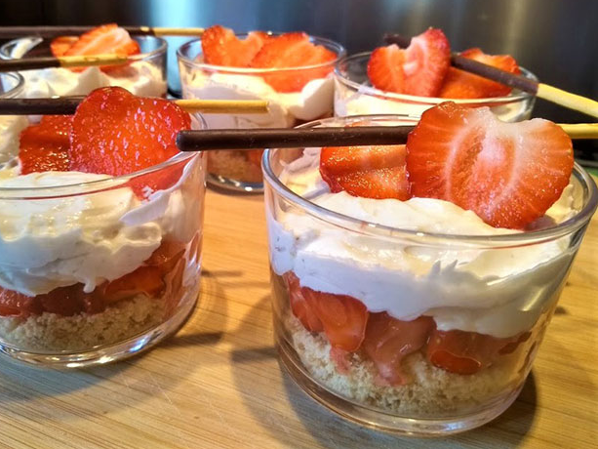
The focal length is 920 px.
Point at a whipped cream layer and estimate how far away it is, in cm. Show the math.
Location: (415, 264)
Edges: (268, 225), (558, 290)
Size in the image = √((558 - 268)² + (290 - 225)²) = 297 px
Real size ≈ 7.6 cm
Distance = focal length × real size / size in the image = 920 × 7.6 / 297 = 23.5 cm
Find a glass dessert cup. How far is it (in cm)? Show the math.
Location: (407, 104)
Edges: (335, 89), (532, 108)
Size in the image = √((532 - 335)² + (108 - 89)²) = 198 px
Real size ≈ 7.8 cm
Distance = focal length × real size / size in the image = 920 × 7.8 / 198 = 36.2 cm
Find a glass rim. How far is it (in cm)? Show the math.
Location: (428, 237)
Edges: (264, 182), (583, 225)
Size in the image = √((583 - 264)² + (225 - 182)²) = 322 px
Real size ≈ 8.1 cm
Distance = focal length × real size / size in the image = 920 × 8.1 / 322 = 23.1 cm
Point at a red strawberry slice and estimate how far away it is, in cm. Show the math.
Location: (488, 164)
Edges: (406, 146), (568, 180)
Size in the image = √((568 - 406)² + (180 - 146)²) = 166 px
Real size ≈ 4.6 cm
Distance = focal length × real size / size in the image = 920 × 4.6 / 166 = 25.5 cm
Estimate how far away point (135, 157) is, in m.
0.289
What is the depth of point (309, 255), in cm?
24.6
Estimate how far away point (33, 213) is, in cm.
26.1
